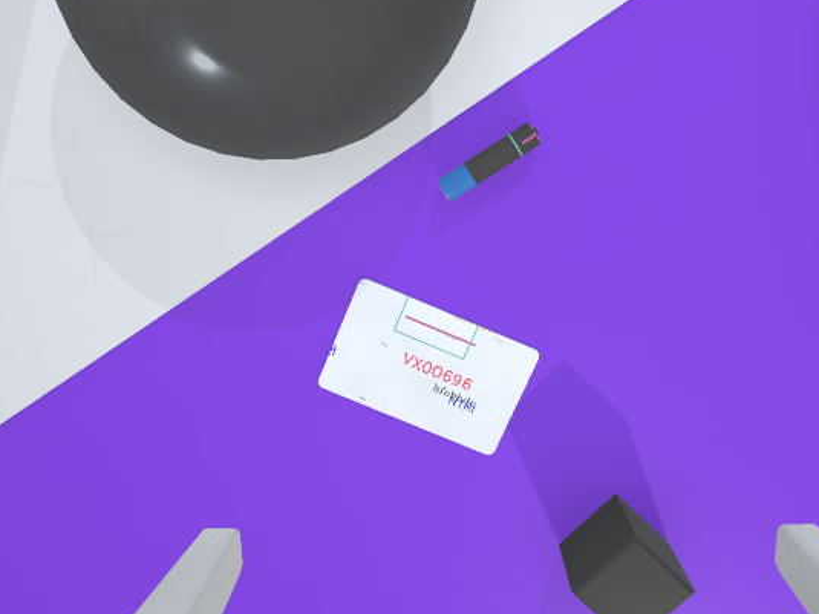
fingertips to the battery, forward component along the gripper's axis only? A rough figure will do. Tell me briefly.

0.16 m or so.

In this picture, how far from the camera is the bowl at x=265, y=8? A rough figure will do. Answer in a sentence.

The depth is 0.27 m.

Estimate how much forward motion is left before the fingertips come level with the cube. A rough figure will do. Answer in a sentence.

I'd say 0.13 m.

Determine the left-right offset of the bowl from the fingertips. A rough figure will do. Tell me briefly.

Approximately 0.08 m left.

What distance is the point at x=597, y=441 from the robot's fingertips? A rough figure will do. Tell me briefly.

approx 0.18 m

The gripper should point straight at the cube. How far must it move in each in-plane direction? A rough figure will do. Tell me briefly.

0.06 m right and 0.10 m down, roughly.

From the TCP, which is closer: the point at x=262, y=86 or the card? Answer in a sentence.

The card is nearest.

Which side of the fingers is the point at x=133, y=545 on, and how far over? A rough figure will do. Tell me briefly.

Something like 0.16 m left.

